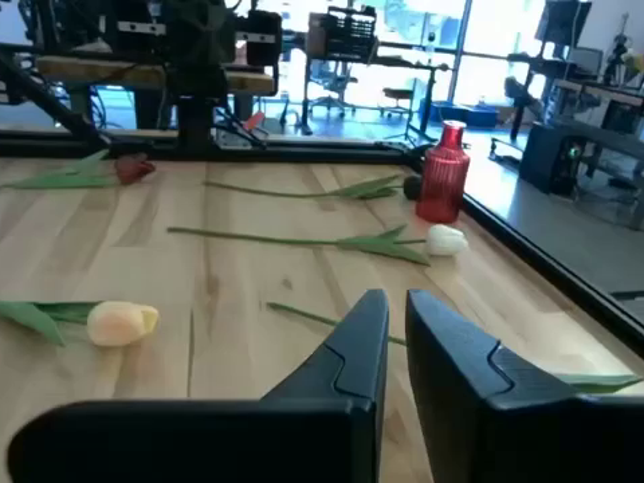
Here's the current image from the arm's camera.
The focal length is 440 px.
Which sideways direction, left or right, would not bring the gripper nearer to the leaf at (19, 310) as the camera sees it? right
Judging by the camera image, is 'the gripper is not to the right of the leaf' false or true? false
